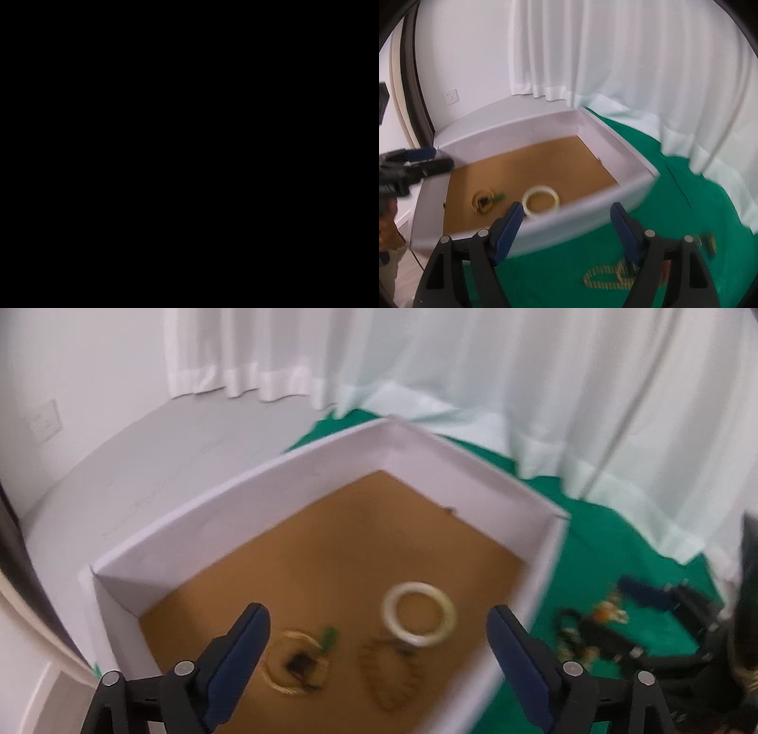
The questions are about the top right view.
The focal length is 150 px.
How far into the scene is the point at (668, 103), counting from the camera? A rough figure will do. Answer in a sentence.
The distance from the camera to the point at (668, 103) is 34cm.
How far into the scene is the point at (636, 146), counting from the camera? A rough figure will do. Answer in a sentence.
The distance from the camera to the point at (636, 146) is 42cm.
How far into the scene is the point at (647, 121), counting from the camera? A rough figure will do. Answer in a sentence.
The distance from the camera to the point at (647, 121) is 44cm.
